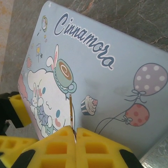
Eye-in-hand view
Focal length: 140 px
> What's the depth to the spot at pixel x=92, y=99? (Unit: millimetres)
95
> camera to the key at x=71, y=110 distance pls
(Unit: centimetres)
10.5
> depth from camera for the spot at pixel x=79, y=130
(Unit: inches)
3.3
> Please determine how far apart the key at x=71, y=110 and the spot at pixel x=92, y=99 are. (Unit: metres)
0.021
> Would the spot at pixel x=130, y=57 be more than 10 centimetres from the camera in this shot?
no
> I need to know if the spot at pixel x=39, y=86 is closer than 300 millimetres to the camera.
yes
